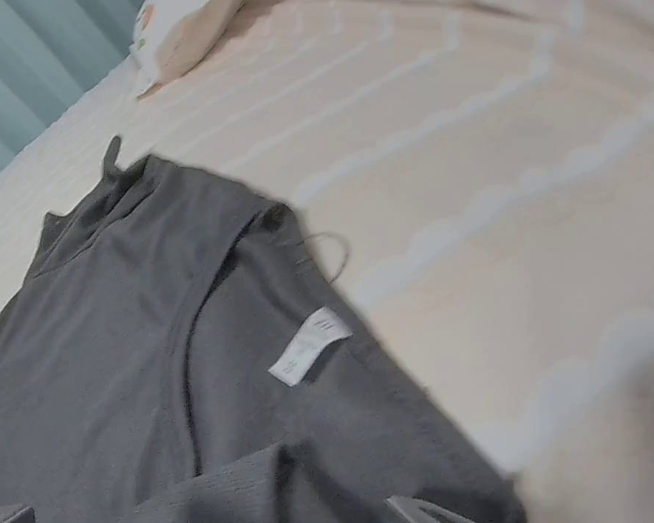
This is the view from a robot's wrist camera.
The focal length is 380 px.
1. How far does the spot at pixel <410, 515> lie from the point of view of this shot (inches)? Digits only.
3.2
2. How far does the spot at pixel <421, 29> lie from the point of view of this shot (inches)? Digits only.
12.0
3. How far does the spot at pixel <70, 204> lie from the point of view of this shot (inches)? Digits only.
14.3
